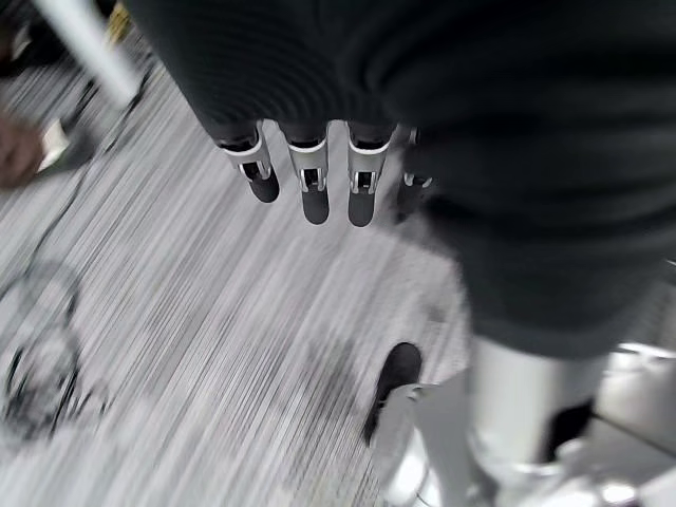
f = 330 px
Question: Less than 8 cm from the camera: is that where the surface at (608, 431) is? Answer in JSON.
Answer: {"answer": false}

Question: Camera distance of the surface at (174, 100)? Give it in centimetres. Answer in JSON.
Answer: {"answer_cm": 80.2}

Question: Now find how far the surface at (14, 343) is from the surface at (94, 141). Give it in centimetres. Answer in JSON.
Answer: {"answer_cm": 47.8}

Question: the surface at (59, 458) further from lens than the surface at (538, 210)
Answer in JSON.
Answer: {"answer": true}

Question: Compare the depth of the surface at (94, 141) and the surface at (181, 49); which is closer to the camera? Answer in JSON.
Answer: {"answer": "surface at (181, 49)"}

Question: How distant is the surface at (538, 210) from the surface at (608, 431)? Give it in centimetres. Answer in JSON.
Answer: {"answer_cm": 12.4}

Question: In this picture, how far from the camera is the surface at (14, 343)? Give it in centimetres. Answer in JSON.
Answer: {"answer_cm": 67.2}

